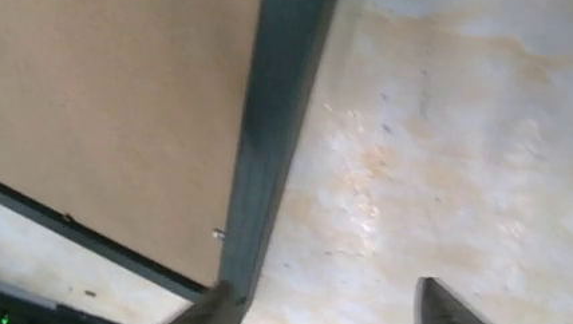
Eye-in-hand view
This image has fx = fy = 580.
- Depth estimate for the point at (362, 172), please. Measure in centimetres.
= 19
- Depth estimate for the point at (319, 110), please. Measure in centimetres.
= 18
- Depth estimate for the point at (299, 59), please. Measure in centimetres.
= 16
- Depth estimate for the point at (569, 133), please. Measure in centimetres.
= 14
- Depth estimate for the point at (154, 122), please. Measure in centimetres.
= 22
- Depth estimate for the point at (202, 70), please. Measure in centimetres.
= 19
